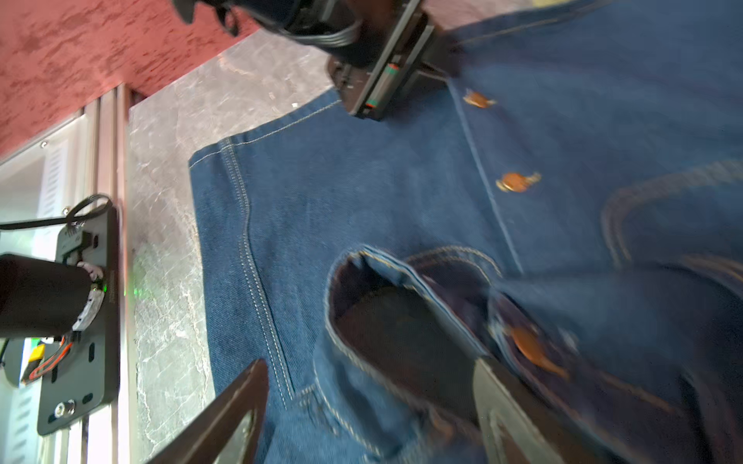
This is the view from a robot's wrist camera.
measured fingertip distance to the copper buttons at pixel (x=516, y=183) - 163 mm
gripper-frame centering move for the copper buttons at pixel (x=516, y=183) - right by 107 mm / up by 31 mm
